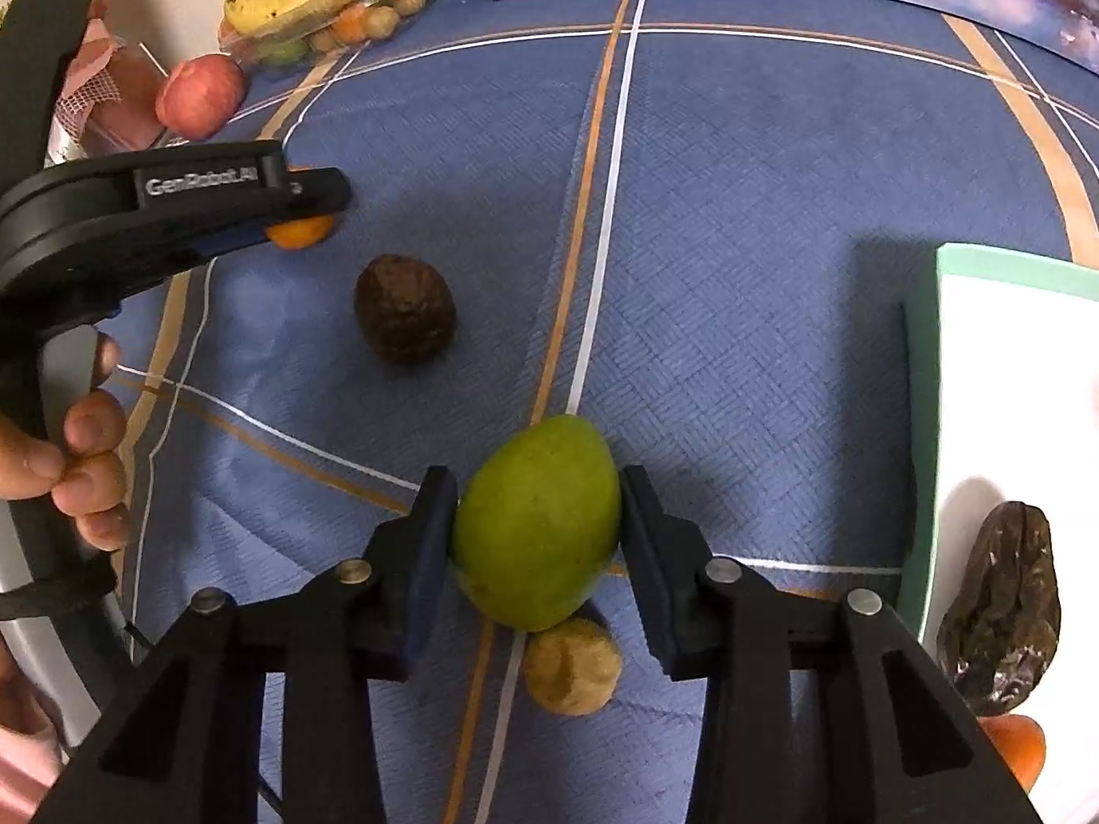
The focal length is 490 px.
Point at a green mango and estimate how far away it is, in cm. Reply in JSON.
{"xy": [537, 523], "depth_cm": 9.6}
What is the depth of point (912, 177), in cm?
12.6
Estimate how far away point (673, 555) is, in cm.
8.1
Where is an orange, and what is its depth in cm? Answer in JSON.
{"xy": [300, 232], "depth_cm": 18.1}
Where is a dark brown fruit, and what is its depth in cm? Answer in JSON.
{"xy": [403, 308], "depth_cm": 14.2}
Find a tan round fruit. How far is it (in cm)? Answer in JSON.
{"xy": [574, 675], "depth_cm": 9.4}
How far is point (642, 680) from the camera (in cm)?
10.4
